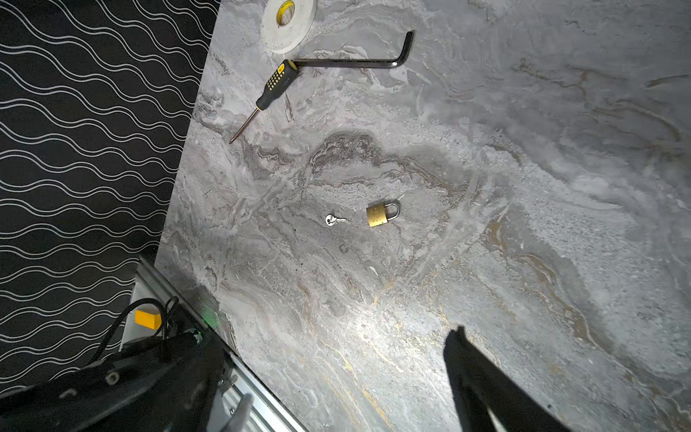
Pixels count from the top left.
> If I slice the image with a vertical cut through the gripper, which piece, left or right, would not contain the brass lock?
Left.
> Quick one, camera's view: which side of the brass lock is farther from the gripper, right or left?
Right.
